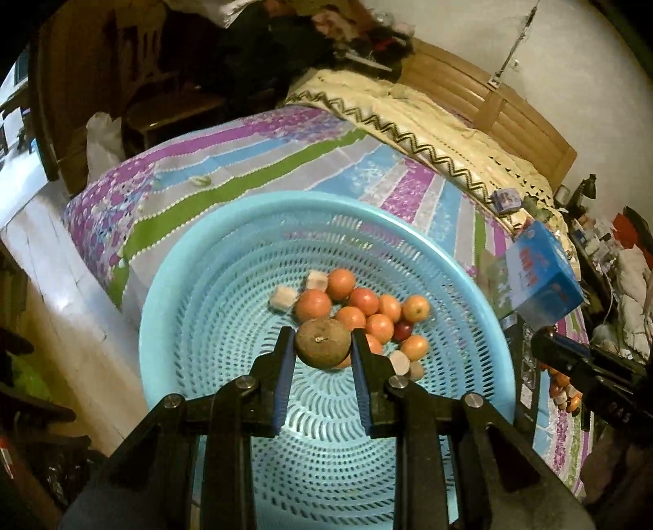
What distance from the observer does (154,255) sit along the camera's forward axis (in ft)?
0.878

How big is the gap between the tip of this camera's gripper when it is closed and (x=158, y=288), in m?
0.116

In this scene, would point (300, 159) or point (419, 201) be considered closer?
point (300, 159)

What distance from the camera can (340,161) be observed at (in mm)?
550

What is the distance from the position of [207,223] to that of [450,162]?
0.793 meters

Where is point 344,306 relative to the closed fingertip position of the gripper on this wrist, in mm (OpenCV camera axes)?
(24, 9, 188)

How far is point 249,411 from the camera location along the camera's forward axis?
0.219ft

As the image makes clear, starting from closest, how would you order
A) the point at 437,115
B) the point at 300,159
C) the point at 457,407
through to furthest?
the point at 457,407
the point at 300,159
the point at 437,115

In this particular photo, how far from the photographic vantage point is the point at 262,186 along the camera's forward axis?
41.5 cm

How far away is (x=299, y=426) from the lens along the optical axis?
212mm

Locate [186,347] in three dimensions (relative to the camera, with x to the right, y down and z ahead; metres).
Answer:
(-0.105, 0.057, 0.164)

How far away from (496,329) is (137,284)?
0.431 m

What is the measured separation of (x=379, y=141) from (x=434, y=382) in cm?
72.9

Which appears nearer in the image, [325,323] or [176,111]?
[325,323]

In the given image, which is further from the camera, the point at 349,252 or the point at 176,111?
the point at 176,111

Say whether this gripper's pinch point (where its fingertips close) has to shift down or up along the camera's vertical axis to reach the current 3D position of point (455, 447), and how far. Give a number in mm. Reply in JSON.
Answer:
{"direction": "down", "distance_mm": 20}

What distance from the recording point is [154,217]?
0.294 meters

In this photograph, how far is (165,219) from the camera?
0.995 feet

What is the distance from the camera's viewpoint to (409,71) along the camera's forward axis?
4.156 feet

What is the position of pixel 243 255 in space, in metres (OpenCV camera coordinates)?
(-0.085, -0.018, 0.251)

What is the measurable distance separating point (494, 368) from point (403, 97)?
53.34 inches

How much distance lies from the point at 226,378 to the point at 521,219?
0.995 meters

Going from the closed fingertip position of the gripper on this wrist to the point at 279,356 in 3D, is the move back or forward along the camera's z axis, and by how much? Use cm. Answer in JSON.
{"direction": "back", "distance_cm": 3.6}

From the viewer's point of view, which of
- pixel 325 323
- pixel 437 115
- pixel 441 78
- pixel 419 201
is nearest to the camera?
pixel 325 323

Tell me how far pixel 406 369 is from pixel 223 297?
8.68 inches

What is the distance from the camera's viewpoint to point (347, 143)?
0.628m

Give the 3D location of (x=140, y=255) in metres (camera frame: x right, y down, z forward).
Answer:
(-0.236, -0.021, 0.257)
